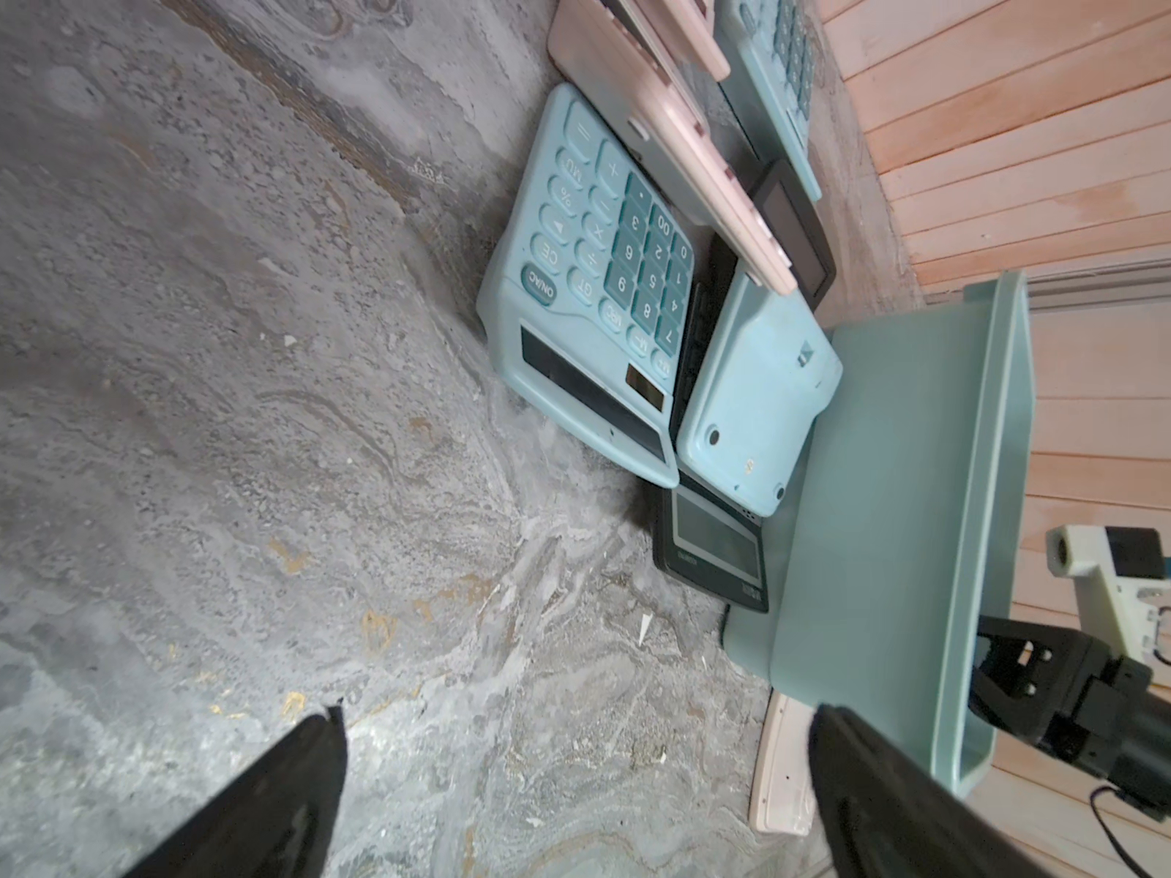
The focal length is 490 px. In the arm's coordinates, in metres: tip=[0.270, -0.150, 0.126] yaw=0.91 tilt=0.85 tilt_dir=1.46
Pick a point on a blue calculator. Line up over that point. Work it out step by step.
Blue calculator: at (582, 300)
Spot straight below the gripper: (354, 584)
Gap right in the picture ≈ 0.088 m
Gap up in the picture ≈ 0.102 m
Picture right, in the arm's axes = (cos(yaw), sin(yaw)) = (cos(0.91), sin(0.91)) = (0.614, 0.790)
Picture up, in the arm's axes = (-sin(yaw), cos(yaw)) = (-0.790, 0.614)
Move = gap right * picture right + gap up * picture up = 0.088 * (0.614, 0.790) + 0.102 * (-0.790, 0.614) = (-0.027, 0.132) m
New position = tip + move = (0.270, -0.150) + (-0.027, 0.132) = (0.243, -0.018) m
Length of the move = sqrt((-0.027)^2 + 0.132^2) = 0.135 m
Lined up to begin with (within 0.02 m)? 0.135 >= 0.02, so no
